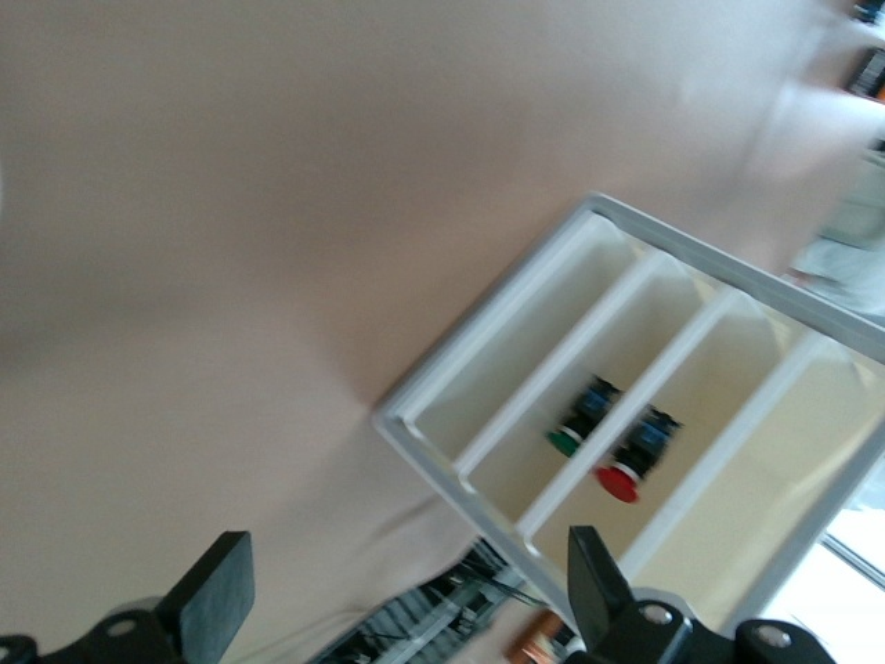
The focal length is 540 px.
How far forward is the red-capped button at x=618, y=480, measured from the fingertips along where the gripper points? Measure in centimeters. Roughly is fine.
Approx. 27 cm.
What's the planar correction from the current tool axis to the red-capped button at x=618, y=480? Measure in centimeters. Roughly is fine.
Right by 15 cm, down by 8 cm.
